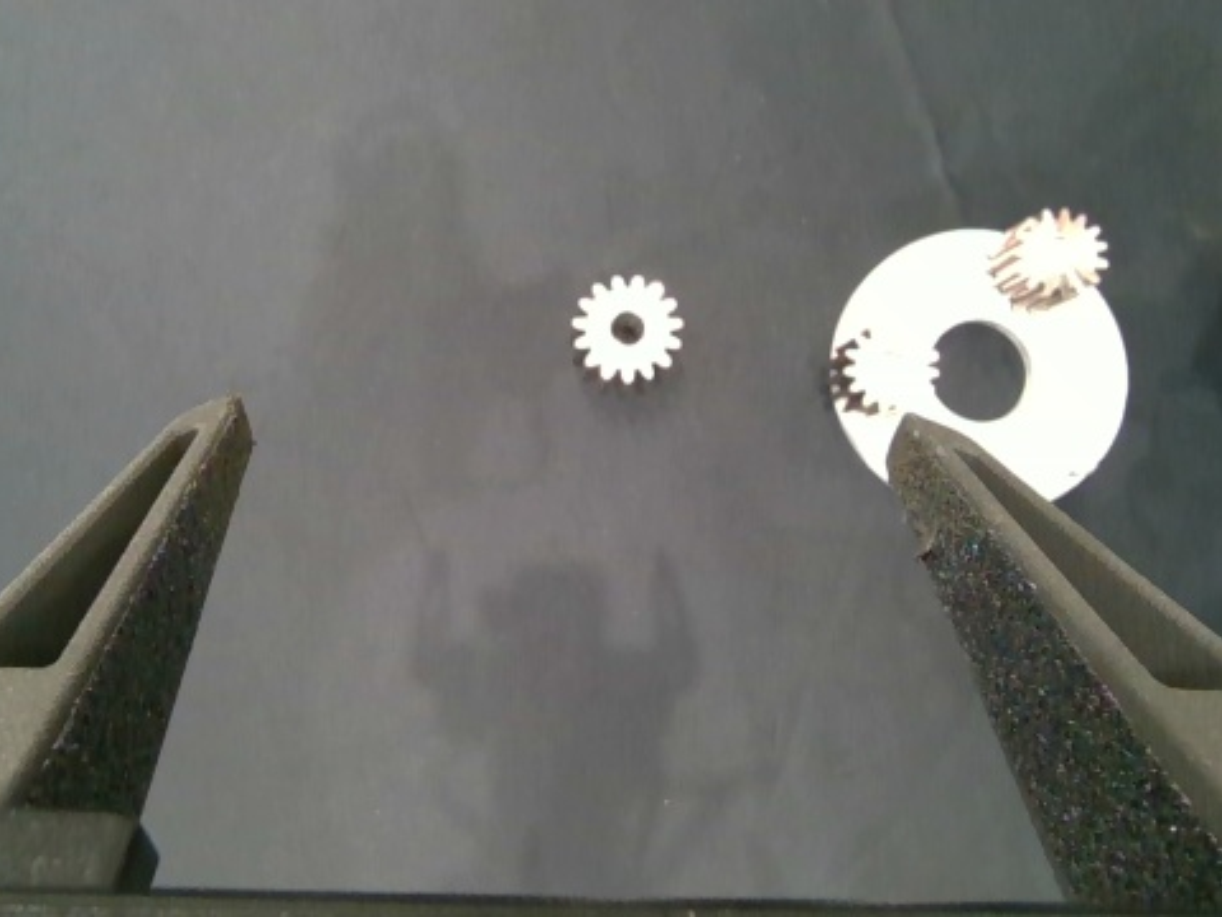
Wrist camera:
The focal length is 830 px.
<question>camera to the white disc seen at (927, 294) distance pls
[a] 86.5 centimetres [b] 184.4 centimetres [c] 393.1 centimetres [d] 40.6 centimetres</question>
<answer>d</answer>
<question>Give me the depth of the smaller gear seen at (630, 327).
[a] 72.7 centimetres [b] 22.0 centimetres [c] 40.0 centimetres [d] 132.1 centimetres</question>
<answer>c</answer>
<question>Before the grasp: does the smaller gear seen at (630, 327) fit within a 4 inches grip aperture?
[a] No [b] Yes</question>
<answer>b</answer>
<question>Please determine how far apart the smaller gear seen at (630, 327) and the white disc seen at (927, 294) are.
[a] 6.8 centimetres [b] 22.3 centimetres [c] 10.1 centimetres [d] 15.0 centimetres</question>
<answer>d</answer>
